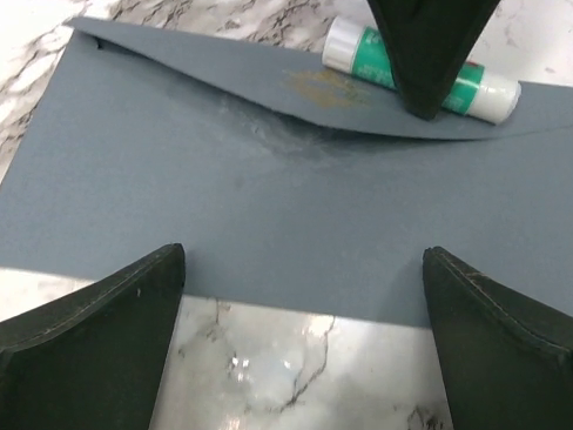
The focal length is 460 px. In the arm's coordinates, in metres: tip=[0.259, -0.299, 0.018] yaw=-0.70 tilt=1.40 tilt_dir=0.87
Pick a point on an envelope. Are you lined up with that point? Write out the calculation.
Envelope: pixel (304, 193)
Going straight down, the gripper lands at: (303, 264)
Error right in the image ≈ 0.000 m
Error up in the image ≈ 0.028 m
Image right, in the arm's axes = (cos(yaw), sin(yaw)) = (cos(-0.70), sin(-0.70)) = (0.765, -0.644)
Image up, in the arm's axes = (-sin(yaw), cos(yaw)) = (0.644, 0.765)
Move = error right * image right + error up * image up = 0.000 * (0.765, -0.644) + 0.028 * (0.644, 0.765) = (0.018, 0.021) m
Target = tip + move = (0.259, -0.299) + (0.018, 0.021) = (0.277, -0.278) m
Length of the move = sqrt(0.018^2 + 0.021^2) = 0.028 m
Lined up (within 0.02 m)? 0.028 >= 0.02, so no
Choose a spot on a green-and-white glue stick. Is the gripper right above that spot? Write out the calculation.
Green-and-white glue stick: pixel (482, 94)
Going straight down, the gripper lands at: (303, 264)
Error right in the image ≈ 0.065 m
Error up in the image ≈ 0.060 m
Image right, in the arm's axes = (cos(yaw), sin(yaw)) = (cos(-0.70), sin(-0.70)) = (0.765, -0.644)
Image up, in the arm's axes = (-sin(yaw), cos(yaw)) = (0.644, 0.765)
Move = error right * image right + error up * image up = 0.065 * (0.765, -0.644) + 0.060 * (0.644, 0.765) = (0.088, 0.004) m
Target = tip + move = (0.259, -0.299) + (0.088, 0.004) = (0.347, -0.295) m
Length of the move = sqrt(0.088^2 + 0.004^2) = 0.088 m
Lined up (within 0.02 m)? 0.088 >= 0.02, so no
